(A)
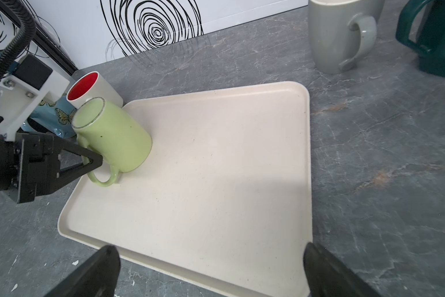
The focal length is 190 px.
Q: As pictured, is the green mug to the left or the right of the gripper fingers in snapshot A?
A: left
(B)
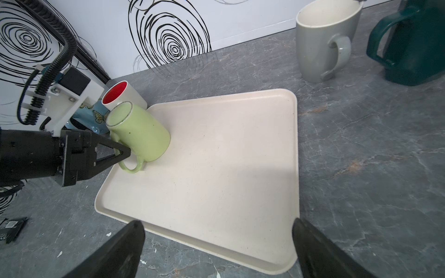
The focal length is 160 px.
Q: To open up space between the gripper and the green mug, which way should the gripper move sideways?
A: right
